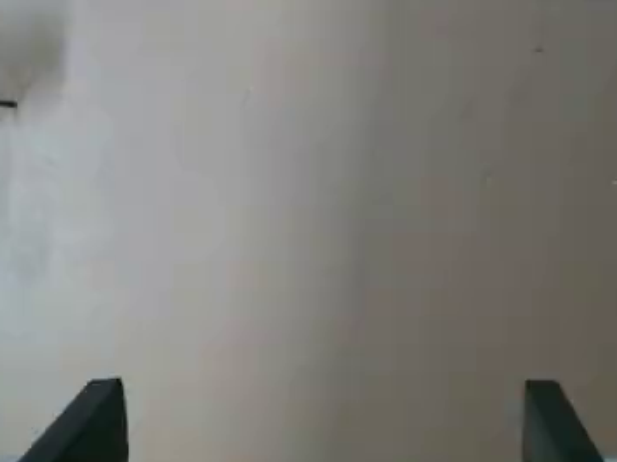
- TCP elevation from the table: 44.8cm.
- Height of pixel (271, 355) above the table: 0.0cm.
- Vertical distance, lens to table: 59.7cm.
